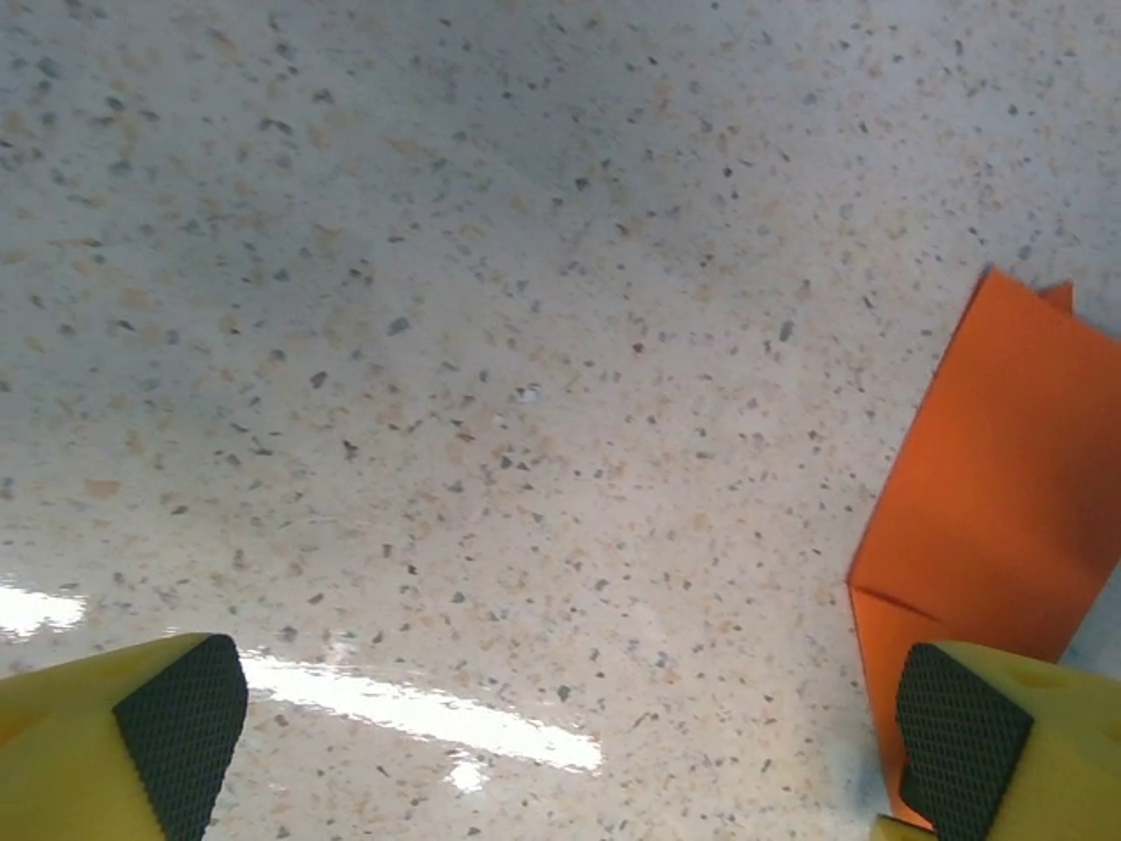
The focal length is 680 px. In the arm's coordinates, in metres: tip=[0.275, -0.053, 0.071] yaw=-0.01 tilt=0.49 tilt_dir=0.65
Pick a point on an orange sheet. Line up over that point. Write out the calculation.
Orange sheet: at (990, 547)
Where the gripper would land: (462, 528)
Gap right in the picture ≈ 0.166 m
Gap up in the picture ≈ -0.027 m
Picture right, in the arm's axes = (cos(yaw), sin(yaw)) = (cos(-0.01), sin(-0.01)) = (1.000, -0.010)
Picture up, in the arm's axes = (-sin(yaw), cos(yaw)) = (0.010, 1.000)
Move = gap right × picture right + gap up × picture up = 0.166 × (1.000, -0.010) + (-0.027) × (0.010, 1.000) = (0.166, -0.029) m
Target = tip + move = (0.275, -0.053) + (0.166, -0.029) = (0.441, -0.082) m
Distance to move = √(0.166² + (-0.029)²) = 0.169 m
Lined up before the move (within 0.02 m)? 0.169 ≥ 0.02, so no
